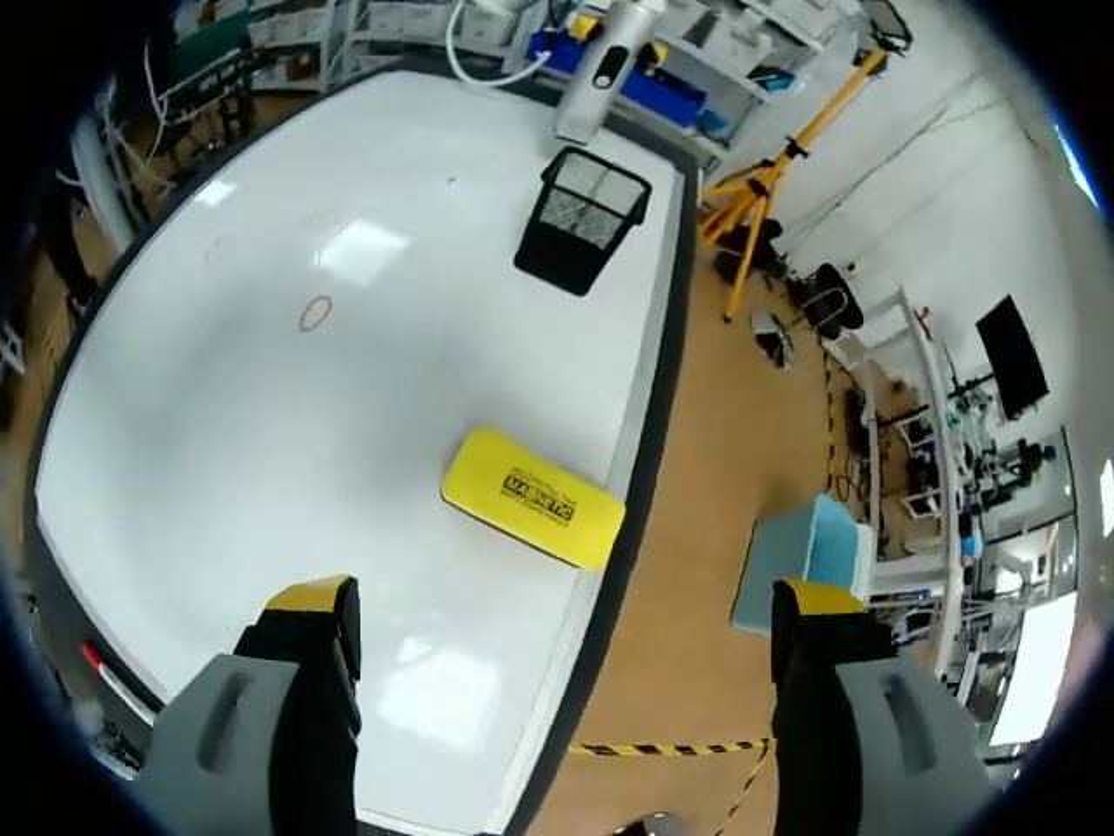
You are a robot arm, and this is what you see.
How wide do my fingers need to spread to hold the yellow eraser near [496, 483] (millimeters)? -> 48
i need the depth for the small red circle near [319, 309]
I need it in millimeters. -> 224
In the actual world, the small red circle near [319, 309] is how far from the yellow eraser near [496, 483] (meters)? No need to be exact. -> 0.19
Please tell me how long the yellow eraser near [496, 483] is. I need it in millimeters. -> 107
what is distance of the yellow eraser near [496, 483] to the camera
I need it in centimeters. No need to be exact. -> 21
